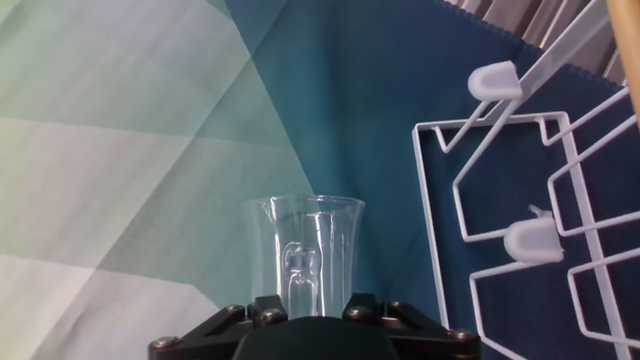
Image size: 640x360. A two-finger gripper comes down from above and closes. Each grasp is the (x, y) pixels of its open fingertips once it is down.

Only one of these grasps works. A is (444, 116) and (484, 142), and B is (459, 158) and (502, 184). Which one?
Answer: A

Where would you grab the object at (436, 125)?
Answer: [[449, 117], [482, 135]]

